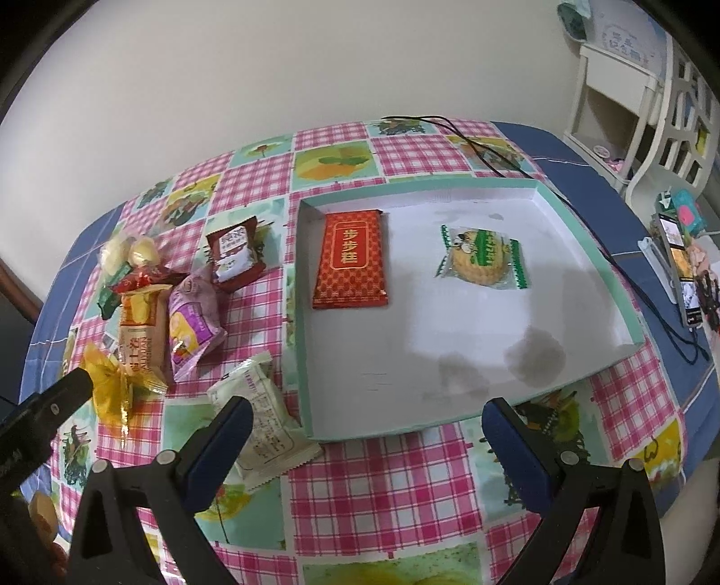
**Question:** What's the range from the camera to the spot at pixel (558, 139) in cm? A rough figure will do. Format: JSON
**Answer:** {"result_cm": 41}

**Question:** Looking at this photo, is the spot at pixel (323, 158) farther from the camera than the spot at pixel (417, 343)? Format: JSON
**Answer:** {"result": true}

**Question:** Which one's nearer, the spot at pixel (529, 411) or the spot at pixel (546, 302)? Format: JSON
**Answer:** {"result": "spot at pixel (529, 411)"}

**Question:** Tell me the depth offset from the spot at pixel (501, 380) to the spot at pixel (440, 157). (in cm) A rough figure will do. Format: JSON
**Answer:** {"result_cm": 15}

